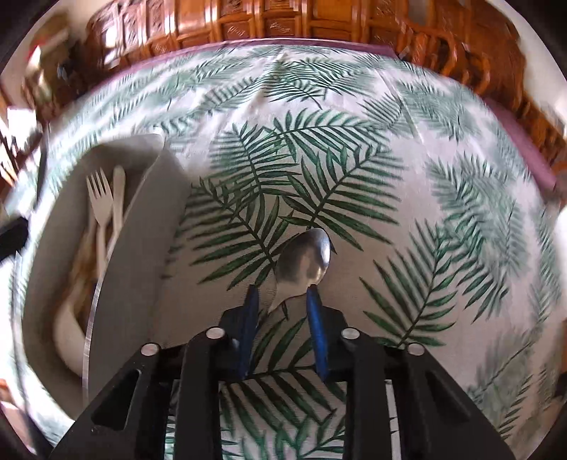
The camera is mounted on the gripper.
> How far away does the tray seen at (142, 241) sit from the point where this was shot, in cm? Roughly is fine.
Around 11 centimeters.
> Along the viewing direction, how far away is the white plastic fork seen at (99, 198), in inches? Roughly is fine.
Somewhere near 6 inches.
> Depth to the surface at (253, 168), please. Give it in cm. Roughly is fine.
That's 17 centimeters.
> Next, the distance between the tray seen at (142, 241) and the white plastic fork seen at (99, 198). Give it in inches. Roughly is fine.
Best guess: 4 inches.
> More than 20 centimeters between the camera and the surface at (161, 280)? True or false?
False
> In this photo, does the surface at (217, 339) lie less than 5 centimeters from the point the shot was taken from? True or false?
False
